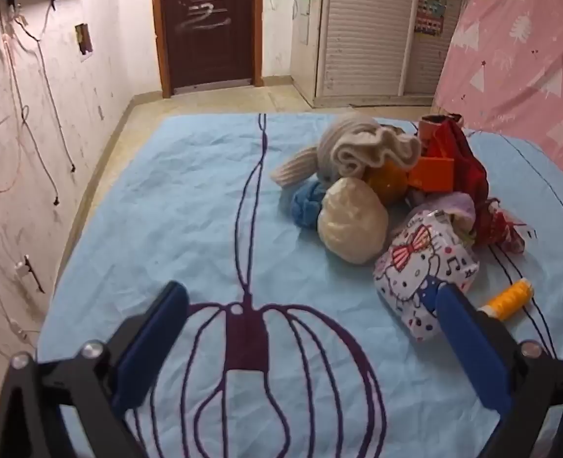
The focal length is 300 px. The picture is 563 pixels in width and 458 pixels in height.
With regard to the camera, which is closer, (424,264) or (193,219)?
(424,264)

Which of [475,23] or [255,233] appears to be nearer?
[255,233]

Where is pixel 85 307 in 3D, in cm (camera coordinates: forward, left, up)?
(17.2, 13.7, -5.6)

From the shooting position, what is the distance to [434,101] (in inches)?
66.57

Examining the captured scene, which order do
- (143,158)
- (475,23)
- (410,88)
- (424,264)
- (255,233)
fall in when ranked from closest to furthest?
1. (424,264)
2. (255,233)
3. (143,158)
4. (475,23)
5. (410,88)

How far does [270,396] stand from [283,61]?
274.0 cm

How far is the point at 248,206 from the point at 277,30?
252.7 cm

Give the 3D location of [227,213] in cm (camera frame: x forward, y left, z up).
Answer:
(24.0, 4.3, 1.2)

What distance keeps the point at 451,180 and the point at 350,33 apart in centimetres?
207.6

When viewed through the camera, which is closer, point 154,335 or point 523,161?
point 154,335

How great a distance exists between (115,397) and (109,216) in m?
0.211

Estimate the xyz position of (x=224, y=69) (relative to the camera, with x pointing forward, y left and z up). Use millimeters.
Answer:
(2345, 523, 1374)

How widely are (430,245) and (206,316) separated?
0.137 meters

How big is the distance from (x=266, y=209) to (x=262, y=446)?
0.174 m

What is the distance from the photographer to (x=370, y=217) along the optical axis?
195mm

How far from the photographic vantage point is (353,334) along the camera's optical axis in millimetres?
168

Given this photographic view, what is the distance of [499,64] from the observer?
113.4cm

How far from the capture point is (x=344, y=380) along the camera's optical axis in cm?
14.7

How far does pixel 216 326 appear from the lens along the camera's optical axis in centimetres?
17.2

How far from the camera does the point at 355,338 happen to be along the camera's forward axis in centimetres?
16.6

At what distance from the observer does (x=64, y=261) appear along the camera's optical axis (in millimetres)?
1021

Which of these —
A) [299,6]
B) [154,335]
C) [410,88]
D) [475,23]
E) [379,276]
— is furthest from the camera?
[410,88]

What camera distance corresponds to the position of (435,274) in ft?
0.467
